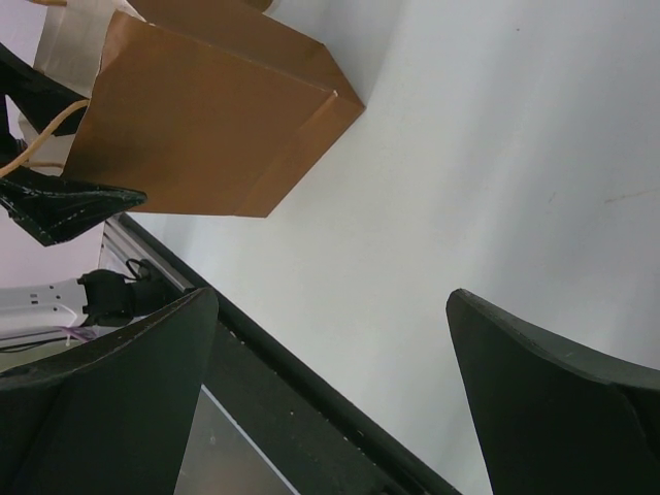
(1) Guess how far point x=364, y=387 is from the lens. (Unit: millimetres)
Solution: 460
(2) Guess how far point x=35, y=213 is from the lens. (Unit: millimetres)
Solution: 302
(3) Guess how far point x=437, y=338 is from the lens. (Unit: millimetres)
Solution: 402
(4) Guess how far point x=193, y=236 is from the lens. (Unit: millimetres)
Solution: 688
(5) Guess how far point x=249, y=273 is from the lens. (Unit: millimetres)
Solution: 591
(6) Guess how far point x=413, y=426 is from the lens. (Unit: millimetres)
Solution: 420
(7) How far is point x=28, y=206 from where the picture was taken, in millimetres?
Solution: 295
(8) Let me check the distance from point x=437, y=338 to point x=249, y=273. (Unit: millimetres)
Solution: 301
